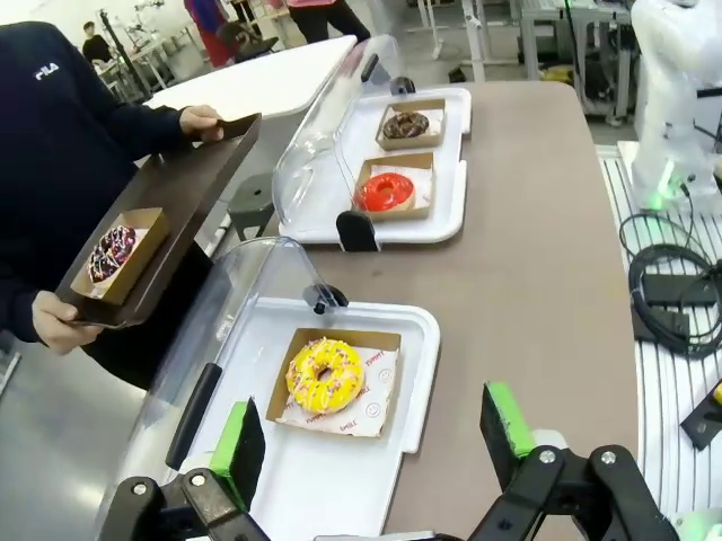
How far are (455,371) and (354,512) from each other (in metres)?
0.199

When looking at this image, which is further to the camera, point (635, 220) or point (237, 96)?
point (237, 96)

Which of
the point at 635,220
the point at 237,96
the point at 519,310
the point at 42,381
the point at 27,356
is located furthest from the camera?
the point at 27,356

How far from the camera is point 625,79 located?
184.6 centimetres

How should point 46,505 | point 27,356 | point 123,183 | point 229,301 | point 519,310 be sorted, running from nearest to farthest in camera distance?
point 519,310 → point 229,301 → point 123,183 → point 46,505 → point 27,356

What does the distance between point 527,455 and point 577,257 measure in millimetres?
500

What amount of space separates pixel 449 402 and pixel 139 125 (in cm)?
70.3

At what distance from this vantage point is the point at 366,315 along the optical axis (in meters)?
0.519

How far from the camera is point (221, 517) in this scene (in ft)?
0.250

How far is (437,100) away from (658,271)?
0.560m

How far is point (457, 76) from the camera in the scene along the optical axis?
2.584 m

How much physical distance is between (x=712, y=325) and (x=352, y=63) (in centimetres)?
79.1

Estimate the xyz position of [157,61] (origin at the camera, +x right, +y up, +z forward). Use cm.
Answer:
(-221.5, 234.9, 366.3)

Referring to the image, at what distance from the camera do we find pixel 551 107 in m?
0.749

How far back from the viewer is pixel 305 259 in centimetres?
44.4

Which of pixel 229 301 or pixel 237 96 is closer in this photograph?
pixel 229 301

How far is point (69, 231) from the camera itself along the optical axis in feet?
1.781

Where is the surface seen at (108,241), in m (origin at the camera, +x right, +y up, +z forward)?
(-0.344, 0.047, 0.487)

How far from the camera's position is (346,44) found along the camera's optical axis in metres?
1.310

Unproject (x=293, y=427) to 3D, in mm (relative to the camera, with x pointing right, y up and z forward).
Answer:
(-80, -184, 468)

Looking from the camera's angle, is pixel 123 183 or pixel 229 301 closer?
pixel 229 301

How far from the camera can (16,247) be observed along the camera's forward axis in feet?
1.553

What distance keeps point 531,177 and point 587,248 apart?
0.174m
